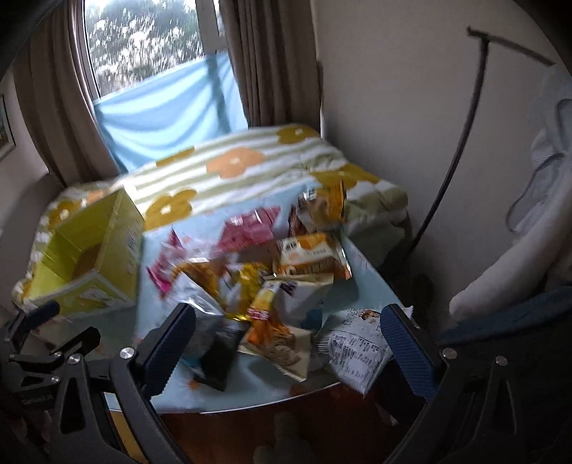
camera to pixel (132, 314) distance pls
(A) 33.0 cm
(B) 17.3 cm
A

How far is pixel (158, 141) from pixel (345, 119)?
(A) 86.9 cm
(B) 287.0 cm
(C) 192.7 cm
(D) 129.4 cm
D

From this vantage point, how far off is pixel (345, 119)?
(A) 226.3 cm
(B) 495.0 cm
(C) 47.3 cm
(D) 103.5 cm
D

Estimate the distance between the camera and pixel (237, 288).
(A) 29.5 cm
(B) 18.6 cm
A

depth of pixel (158, 141)
(A) 129.8 cm
(B) 81.3 cm
A

How much distance separates the camera from pixel (204, 77)?
(A) 57.0 cm
(B) 207.5 cm
(C) 395.9 cm
(D) 108.8 cm
D

Verify: pixel (389, 230) has smaller depth from the camera than pixel (386, 302).
(A) No
(B) Yes
A

Work out how far pixel (237, 288) is from pixel (204, 77).
(A) 318.5 cm
(B) 150.3 cm
(C) 218.8 cm
(D) 463.6 cm
B

